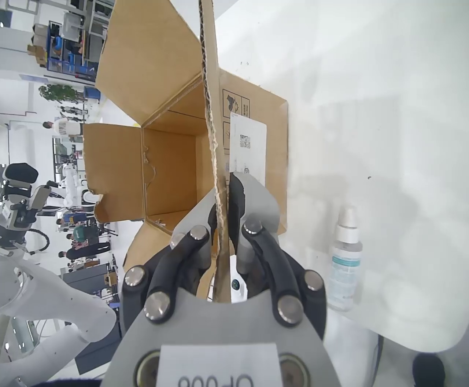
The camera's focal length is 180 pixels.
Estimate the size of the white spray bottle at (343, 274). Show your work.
Actual size: about 14.3 cm
Endpoints: (339, 311), (352, 207)
Apparent size = sqrt((352 - 339)^2 + (311 - 207)^2) = 105 px
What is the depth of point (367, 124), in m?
0.220
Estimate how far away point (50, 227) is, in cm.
487.3
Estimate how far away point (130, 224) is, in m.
3.450
